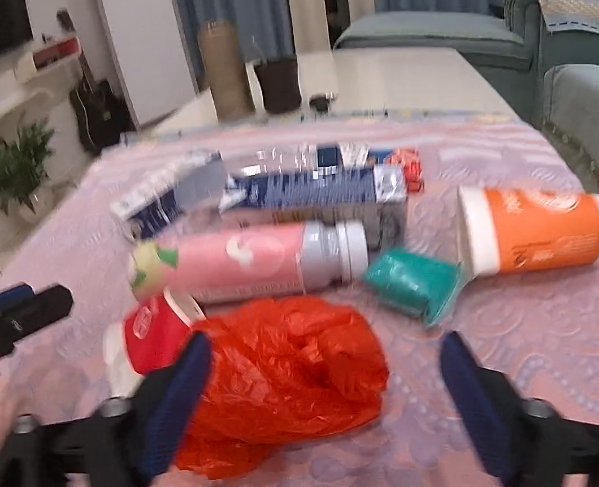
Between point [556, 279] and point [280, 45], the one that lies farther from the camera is point [280, 45].
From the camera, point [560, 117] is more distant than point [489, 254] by 0.571 m.
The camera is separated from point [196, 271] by 0.223 m.
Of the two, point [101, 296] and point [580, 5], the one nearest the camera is point [101, 296].
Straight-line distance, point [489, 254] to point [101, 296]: 0.314 m.
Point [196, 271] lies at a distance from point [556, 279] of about 0.253 m.
